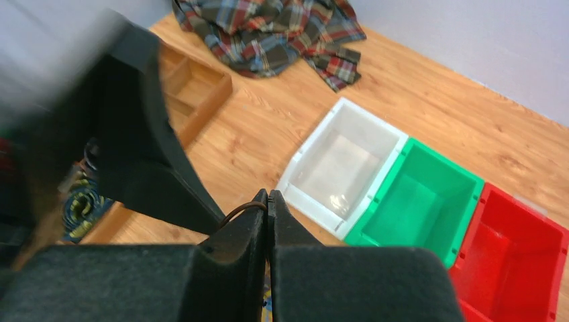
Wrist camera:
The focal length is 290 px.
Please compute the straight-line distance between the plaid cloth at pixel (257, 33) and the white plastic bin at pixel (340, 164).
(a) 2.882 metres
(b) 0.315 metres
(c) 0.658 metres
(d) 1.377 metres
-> (b)
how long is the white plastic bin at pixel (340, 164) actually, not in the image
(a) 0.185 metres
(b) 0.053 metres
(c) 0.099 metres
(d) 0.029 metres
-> (a)
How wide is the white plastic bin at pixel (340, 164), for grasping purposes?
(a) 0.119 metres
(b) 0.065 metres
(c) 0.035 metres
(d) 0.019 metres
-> (a)
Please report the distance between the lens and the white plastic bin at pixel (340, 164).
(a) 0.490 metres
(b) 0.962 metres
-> (a)
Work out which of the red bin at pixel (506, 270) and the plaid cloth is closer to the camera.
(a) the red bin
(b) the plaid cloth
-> (a)
